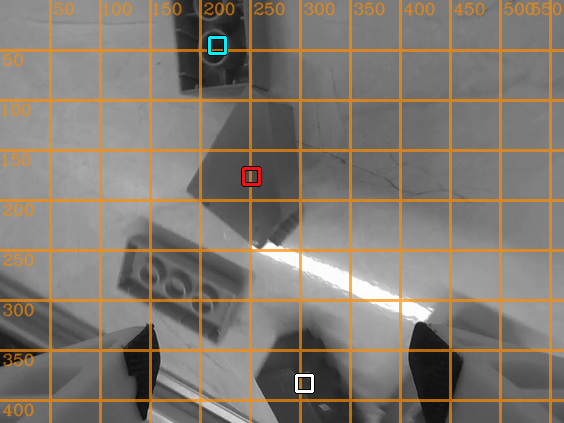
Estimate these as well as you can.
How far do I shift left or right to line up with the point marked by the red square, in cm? 1.1 left
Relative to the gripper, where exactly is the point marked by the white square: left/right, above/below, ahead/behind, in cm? 0.9 right, 5.3 down, 2.8 forward
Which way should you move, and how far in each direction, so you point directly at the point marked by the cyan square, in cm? 2.6 left, 7.2 up
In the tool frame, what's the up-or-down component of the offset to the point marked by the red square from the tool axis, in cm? 2.8 up
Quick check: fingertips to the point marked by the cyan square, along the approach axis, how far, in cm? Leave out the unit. 8.2
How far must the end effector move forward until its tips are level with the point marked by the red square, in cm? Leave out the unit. 5.1
